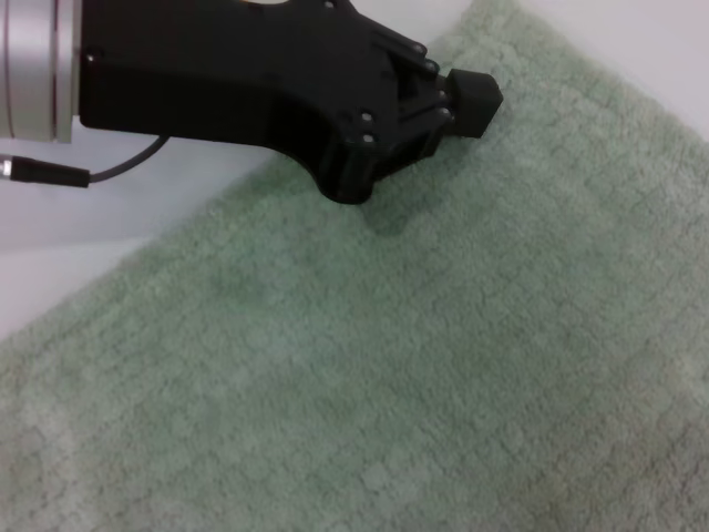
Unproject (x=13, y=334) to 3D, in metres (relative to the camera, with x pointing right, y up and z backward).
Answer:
(-0.125, -0.024, -0.243)

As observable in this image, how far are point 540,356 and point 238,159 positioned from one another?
0.140 meters

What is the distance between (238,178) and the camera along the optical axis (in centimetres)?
26.6

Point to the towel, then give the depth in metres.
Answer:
(443, 366), 0.223 metres

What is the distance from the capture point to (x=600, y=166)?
247mm

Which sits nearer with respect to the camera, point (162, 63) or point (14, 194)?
point (162, 63)

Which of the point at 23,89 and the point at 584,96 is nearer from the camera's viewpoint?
the point at 23,89

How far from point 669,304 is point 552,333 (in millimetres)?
40

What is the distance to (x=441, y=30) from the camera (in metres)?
0.284

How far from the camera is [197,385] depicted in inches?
9.01

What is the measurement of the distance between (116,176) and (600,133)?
0.624 ft

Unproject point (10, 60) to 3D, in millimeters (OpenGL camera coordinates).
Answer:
(-93, 55, -179)

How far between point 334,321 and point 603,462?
9.6cm

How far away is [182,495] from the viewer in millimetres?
214

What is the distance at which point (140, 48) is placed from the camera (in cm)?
19.2

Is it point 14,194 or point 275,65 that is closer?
point 275,65

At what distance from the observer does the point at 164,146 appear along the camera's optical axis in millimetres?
278

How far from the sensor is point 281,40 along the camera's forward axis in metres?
0.214
